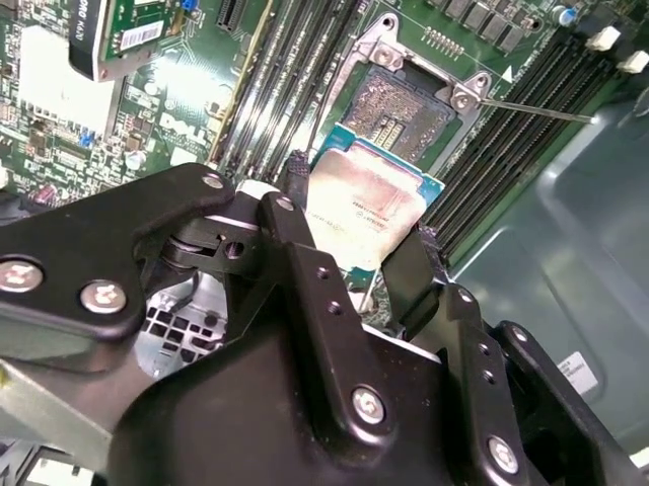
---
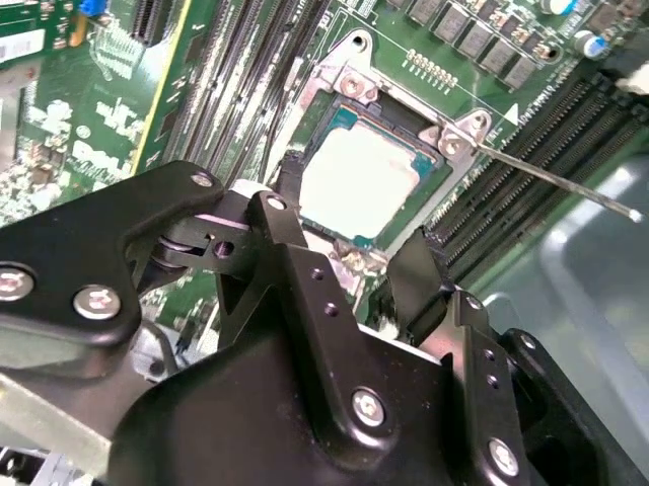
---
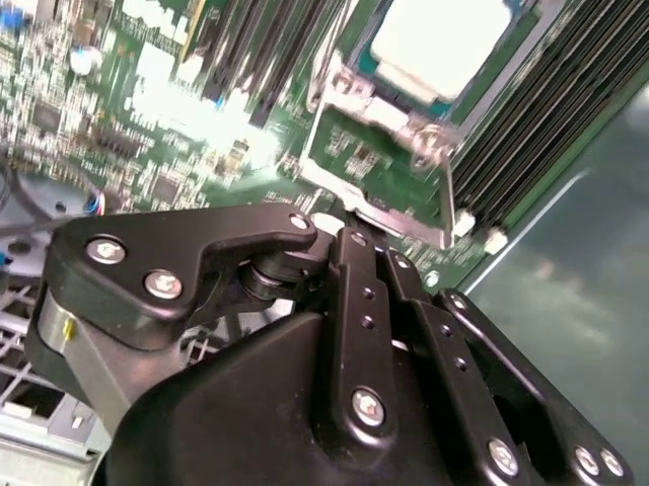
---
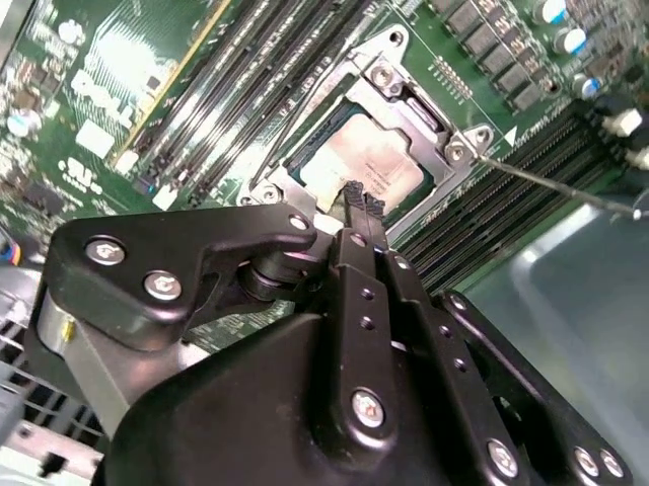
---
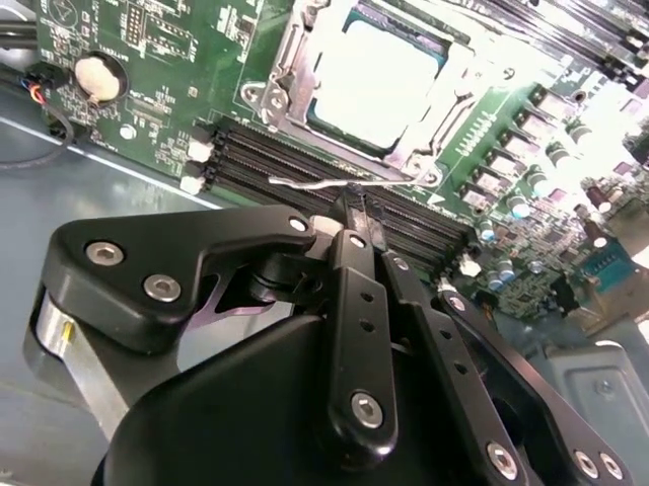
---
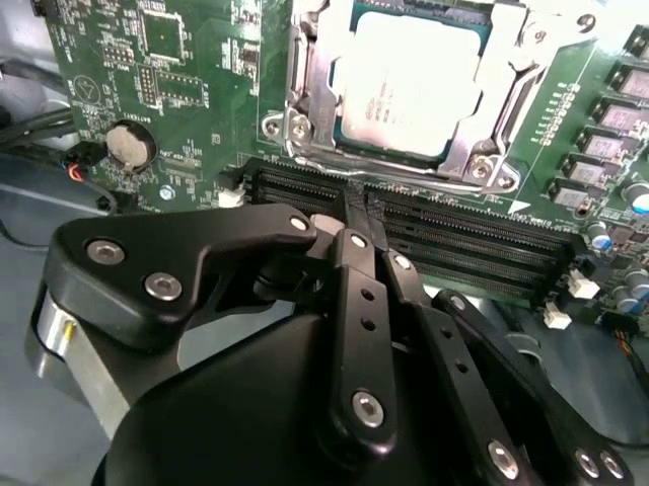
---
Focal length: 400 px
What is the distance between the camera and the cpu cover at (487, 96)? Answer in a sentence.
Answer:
In camera coordinates, the cpu cover at (487, 96) has a depth of 13.1 centimeters.
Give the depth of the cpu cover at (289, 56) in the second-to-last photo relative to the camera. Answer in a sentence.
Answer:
The cpu cover at (289, 56) in the second-to-last photo lies at roughly 16.3 centimeters from the camera.
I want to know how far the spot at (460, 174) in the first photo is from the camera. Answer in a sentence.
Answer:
The spot at (460, 174) in the first photo appears at a camera distance of 22.8 centimeters.
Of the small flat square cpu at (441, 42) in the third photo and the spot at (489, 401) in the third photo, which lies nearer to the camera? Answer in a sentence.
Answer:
Of the small flat square cpu at (441, 42) in the third photo and the spot at (489, 401) in the third photo, nearest the camera position is the spot at (489, 401) in the third photo.
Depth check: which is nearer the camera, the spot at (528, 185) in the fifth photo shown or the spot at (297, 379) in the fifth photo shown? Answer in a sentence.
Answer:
Of the spot at (528, 185) in the fifth photo shown and the spot at (297, 379) in the fifth photo shown, the shallower in depth is the spot at (297, 379) in the fifth photo shown.
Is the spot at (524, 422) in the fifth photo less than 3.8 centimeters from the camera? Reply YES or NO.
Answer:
NO.
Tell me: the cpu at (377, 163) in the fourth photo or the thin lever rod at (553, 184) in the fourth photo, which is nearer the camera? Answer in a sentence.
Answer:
Looking at the cpu at (377, 163) in the fourth photo and the thin lever rod at (553, 184) in the fourth photo, the camera sits closer to the thin lever rod.
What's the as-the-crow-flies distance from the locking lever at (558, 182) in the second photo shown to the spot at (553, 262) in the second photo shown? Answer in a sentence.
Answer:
distance from the locking lever at (558, 182) in the second photo shown to the spot at (553, 262) in the second photo shown is roughly 7.6 centimeters
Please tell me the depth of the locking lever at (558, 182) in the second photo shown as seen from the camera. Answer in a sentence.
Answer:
From the lens, the locking lever at (558, 182) in the second photo shown is about 11.8 centimeters away.
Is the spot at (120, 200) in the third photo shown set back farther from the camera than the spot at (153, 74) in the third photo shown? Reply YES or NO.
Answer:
YES.
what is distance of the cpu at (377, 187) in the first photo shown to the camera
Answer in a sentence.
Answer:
Along the camera's viewing axis, the cpu at (377, 187) in the first photo shown is 13.8 centimeters out.
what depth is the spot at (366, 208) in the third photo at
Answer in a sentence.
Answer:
The spot at (366, 208) in the third photo sits 15.0 centimeters from the camera.
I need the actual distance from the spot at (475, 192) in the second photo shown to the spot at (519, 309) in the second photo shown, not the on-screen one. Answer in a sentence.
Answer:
Between the spot at (475, 192) in the second photo shown and the spot at (519, 309) in the second photo shown, the distance is 5.8 centimeters.
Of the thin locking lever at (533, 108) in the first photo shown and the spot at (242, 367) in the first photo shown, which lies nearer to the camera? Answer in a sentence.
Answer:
Of the thin locking lever at (533, 108) in the first photo shown and the spot at (242, 367) in the first photo shown, the one in front from the camera's view is the spot at (242, 367) in the first photo shown.
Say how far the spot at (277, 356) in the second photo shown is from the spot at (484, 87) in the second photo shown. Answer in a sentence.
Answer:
The actual distance between the spot at (277, 356) in the second photo shown and the spot at (484, 87) in the second photo shown is close to 13.1 centimeters.
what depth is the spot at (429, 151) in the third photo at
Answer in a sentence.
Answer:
The camera sees the spot at (429, 151) in the third photo at a depth of 18.4 centimeters.
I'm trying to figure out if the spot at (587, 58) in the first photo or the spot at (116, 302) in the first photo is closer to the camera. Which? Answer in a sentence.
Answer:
Of the spot at (587, 58) in the first photo and the spot at (116, 302) in the first photo, the camera is closer to the spot at (116, 302) in the first photo.
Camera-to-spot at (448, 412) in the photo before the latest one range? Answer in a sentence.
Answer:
The distance between the lens and the spot at (448, 412) in the photo before the latest one is 7.2 centimeters.
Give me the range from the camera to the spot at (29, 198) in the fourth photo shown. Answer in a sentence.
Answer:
The depth of the spot at (29, 198) in the fourth photo shown is 18.7 centimeters.
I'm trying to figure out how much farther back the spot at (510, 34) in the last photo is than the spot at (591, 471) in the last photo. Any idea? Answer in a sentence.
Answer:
Relative to the camera, the spot at (510, 34) in the last photo is deeper than the spot at (591, 471) in the last photo by 4.5 centimeters.
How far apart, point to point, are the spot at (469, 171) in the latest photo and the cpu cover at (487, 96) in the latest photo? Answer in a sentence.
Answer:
The spot at (469, 171) in the latest photo and the cpu cover at (487, 96) in the latest photo sit about 2.7 centimeters from each other.
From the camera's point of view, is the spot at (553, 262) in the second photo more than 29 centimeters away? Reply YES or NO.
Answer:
NO.
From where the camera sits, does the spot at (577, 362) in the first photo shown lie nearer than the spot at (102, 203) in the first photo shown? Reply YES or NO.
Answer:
NO.
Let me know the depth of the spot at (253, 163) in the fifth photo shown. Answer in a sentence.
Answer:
The camera sees the spot at (253, 163) in the fifth photo shown at a depth of 20.2 centimeters.
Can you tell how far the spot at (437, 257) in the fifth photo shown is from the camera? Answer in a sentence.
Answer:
The distance from the camera to the spot at (437, 257) in the fifth photo shown is 22.5 centimeters.
